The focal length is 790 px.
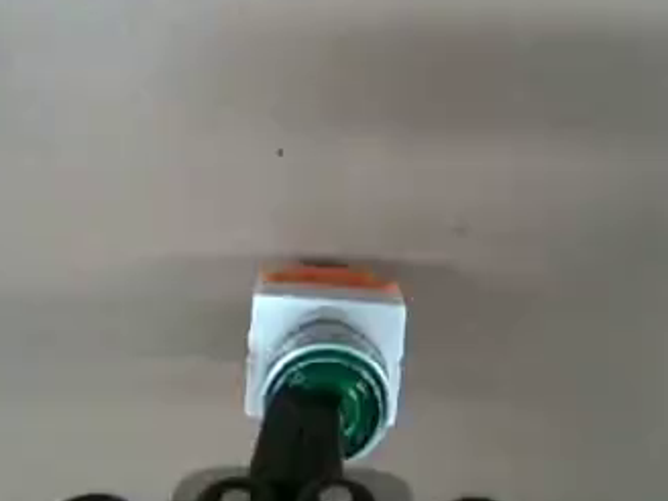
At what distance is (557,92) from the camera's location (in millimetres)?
216

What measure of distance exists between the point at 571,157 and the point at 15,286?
163 mm

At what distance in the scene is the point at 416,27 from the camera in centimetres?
21.1

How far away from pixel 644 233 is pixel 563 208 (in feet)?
0.084

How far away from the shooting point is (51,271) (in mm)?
229

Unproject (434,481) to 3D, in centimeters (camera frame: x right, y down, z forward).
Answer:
(3.1, 7.0, 24.8)

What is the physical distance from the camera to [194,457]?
24.5 cm

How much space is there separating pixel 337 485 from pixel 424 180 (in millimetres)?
123

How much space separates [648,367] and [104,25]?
0.186m

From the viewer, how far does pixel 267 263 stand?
0.751 feet

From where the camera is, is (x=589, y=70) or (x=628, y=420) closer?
(x=589, y=70)

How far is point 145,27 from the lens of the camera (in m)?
0.210

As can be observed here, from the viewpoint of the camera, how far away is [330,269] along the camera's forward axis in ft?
0.719

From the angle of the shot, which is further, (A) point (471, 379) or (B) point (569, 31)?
(A) point (471, 379)

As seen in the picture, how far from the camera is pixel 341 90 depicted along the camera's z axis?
21.6 centimetres

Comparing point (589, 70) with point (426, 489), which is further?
point (426, 489)

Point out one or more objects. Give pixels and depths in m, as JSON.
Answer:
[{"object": "green button switch", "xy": [328, 379], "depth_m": 0.169}]

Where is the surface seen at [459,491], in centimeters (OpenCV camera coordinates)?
(3.9, 7.4, 24.9)
